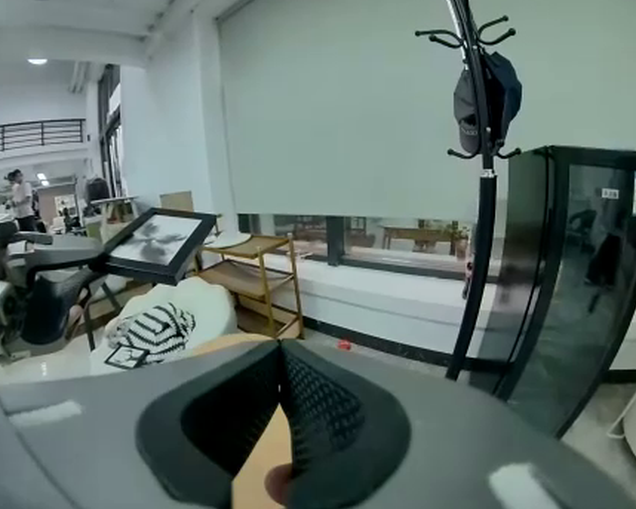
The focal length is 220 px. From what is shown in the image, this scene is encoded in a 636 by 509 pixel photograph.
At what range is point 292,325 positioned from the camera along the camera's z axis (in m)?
1.299

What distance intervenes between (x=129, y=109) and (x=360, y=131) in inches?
124.00

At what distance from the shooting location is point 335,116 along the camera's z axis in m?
1.133

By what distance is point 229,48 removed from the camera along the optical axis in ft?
4.146

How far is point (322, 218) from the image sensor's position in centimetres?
159.8

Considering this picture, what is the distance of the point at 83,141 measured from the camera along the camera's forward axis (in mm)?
3427

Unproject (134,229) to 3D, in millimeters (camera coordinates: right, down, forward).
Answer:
(-244, -28, 239)

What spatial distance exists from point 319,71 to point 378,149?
0.592 metres

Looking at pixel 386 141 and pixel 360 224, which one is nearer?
pixel 386 141

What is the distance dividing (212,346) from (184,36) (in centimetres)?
239.7

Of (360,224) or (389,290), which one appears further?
(360,224)

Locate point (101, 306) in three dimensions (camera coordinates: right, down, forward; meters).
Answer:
(-1.818, 0.512, 1.398)

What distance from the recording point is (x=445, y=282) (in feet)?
3.896

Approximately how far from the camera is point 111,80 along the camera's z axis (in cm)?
272.2

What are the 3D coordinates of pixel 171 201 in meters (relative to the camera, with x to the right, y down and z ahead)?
(-1.453, -0.511, 1.895)

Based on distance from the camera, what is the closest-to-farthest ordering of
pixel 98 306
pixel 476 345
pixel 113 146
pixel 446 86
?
pixel 446 86 → pixel 476 345 → pixel 98 306 → pixel 113 146

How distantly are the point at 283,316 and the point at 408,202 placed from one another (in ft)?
3.287

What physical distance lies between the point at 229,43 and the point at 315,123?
44.61 inches

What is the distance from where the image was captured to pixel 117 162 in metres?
3.299

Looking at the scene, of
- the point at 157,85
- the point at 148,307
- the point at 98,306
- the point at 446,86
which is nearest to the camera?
the point at 446,86

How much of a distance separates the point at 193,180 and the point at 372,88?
1.539m

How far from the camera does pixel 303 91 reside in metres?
1.158

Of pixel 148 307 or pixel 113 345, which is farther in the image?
pixel 148 307
